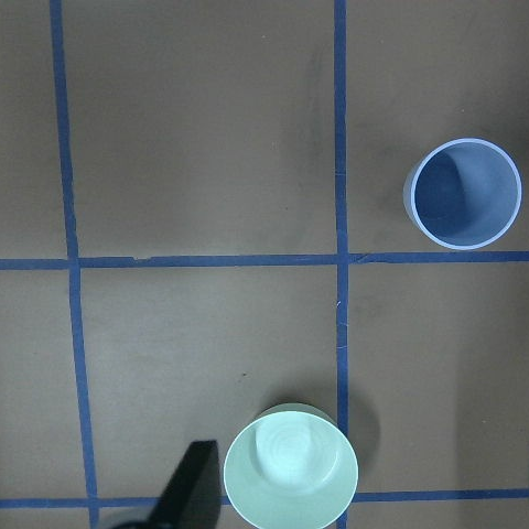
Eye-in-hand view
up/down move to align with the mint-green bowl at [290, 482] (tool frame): down: 7 in
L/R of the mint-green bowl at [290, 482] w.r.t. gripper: left
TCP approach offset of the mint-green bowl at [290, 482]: 13 in
